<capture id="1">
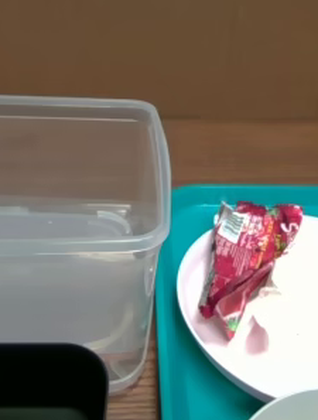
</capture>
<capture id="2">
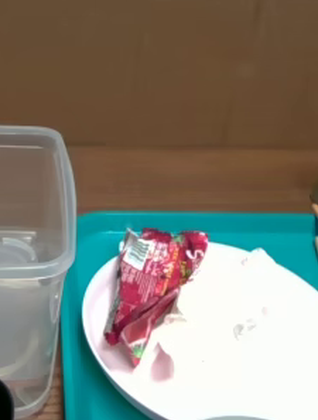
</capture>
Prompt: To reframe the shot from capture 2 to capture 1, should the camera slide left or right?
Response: left

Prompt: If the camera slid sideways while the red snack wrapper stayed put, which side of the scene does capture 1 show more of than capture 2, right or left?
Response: left

